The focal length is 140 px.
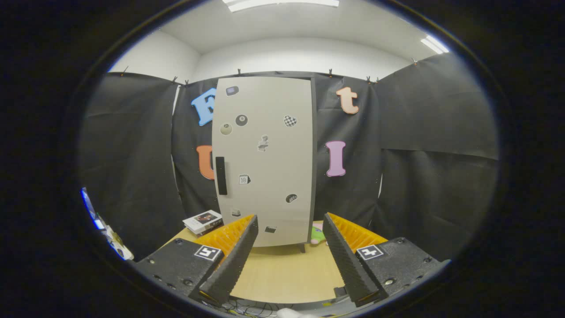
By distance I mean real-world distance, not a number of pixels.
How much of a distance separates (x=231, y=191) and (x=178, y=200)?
0.976m

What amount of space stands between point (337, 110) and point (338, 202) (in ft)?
2.798

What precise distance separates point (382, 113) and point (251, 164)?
3.763ft

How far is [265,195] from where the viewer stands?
50.1cm

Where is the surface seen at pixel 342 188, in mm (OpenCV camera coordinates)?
(441, 253, 1051)

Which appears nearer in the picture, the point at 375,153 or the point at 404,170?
the point at 404,170

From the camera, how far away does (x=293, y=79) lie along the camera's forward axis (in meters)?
0.466

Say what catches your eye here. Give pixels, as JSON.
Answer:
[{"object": "handle", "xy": [221, 175]}]

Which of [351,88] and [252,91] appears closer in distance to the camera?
[252,91]

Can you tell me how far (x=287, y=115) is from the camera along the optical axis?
0.483 m

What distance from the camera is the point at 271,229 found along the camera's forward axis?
20.58 inches

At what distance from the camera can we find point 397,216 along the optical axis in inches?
29.26

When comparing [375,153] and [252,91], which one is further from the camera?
[375,153]

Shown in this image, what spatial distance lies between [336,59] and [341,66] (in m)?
0.121

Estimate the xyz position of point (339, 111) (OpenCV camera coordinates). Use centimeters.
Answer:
(42.2, -44.8, 101.7)

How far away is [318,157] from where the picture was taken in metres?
1.042

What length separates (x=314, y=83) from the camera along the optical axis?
48.4 centimetres

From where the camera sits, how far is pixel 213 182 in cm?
102.1
